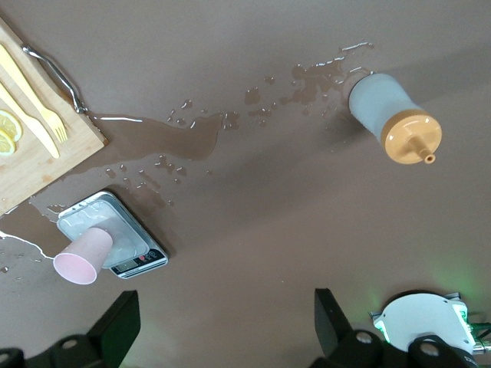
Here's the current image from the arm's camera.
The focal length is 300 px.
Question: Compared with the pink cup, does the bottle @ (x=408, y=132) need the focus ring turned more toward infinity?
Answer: no

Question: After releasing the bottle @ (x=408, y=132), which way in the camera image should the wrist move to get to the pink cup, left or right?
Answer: left

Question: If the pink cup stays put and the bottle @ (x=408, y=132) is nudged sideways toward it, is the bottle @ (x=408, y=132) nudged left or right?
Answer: left

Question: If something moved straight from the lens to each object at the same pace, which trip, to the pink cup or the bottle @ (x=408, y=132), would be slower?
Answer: the pink cup

